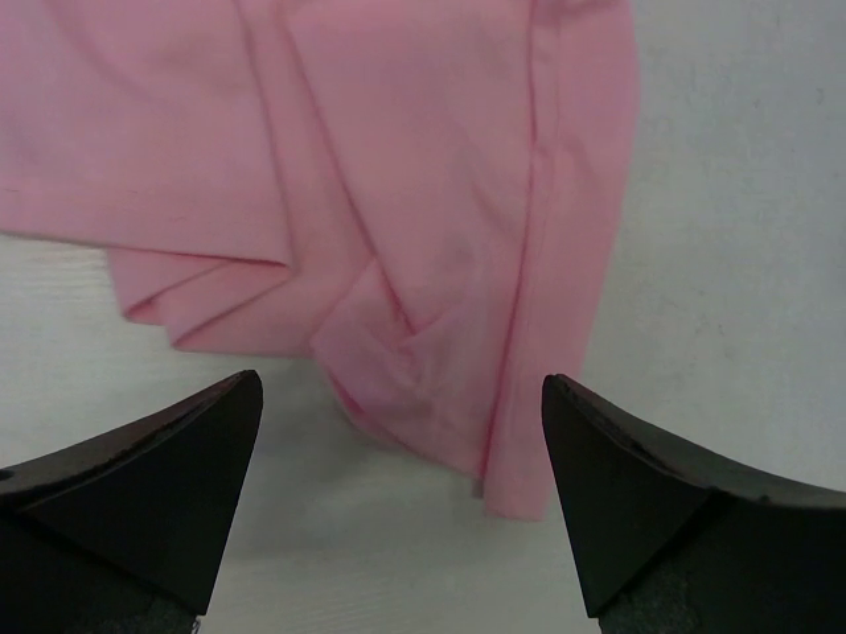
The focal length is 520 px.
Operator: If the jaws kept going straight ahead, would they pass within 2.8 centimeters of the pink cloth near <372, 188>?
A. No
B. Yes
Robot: B.
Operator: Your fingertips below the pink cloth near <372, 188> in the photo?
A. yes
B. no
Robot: A.
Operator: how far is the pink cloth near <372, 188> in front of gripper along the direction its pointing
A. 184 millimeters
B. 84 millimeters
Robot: B.
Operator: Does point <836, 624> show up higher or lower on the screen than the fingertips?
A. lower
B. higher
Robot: A.
